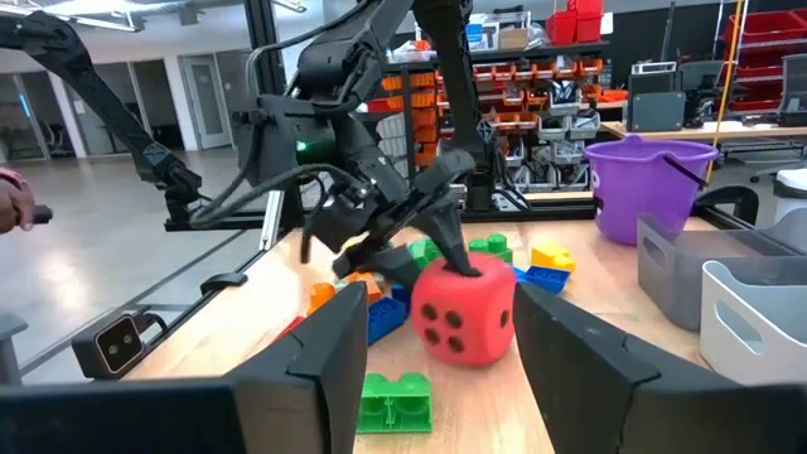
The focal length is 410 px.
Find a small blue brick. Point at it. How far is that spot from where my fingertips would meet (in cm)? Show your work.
Where the fingertips would meet: pixel (445, 299), depth ≈ 10.9 cm
Small blue brick: pixel (387, 309), depth ≈ 42.6 cm
Ahead = object depth - fingertip depth = 42.6 - 10.9 = 31.7 cm
Right of the fingertips ≈ -2.9 cm
Down from the fingertips ≈ 6.4 cm
Straight-line distance = √(ahead² + right² + down²) = √(31.7² + (-2.9)² + 6.4²) = 32.5 cm
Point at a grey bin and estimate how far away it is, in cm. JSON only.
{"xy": [673, 254], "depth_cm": 38.2}
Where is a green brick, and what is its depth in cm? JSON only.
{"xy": [396, 401], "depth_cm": 29.5}
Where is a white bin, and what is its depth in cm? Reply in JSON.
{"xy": [754, 314], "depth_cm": 26.9}
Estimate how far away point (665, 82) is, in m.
2.047
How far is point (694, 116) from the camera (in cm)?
215.2
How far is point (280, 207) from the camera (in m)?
0.738
